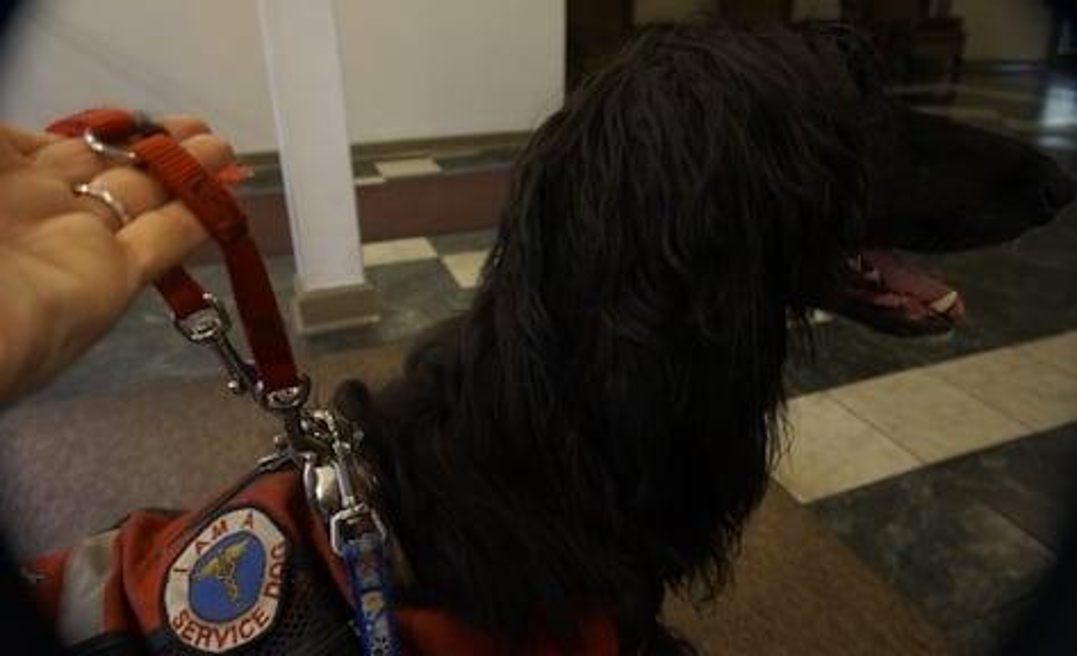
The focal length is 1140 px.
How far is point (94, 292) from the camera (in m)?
0.597
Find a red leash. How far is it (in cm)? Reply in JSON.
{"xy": [233, 244], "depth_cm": 62.9}
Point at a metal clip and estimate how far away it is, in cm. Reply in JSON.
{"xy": [219, 342], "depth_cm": 64.1}
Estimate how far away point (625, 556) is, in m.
0.673
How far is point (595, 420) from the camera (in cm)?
63.7
